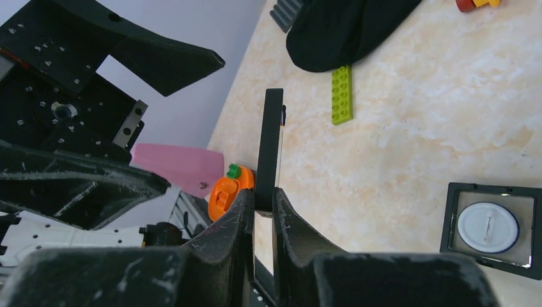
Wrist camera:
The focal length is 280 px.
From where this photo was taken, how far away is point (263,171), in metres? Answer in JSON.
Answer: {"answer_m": 0.144}
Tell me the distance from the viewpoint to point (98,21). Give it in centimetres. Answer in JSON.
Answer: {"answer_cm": 18.0}
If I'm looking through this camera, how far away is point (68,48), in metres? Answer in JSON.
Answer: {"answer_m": 0.184}
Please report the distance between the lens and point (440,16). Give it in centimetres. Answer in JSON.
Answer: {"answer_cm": 34.2}
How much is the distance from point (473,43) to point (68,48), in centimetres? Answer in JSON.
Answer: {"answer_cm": 38.1}
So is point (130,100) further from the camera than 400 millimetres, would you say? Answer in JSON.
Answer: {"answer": false}
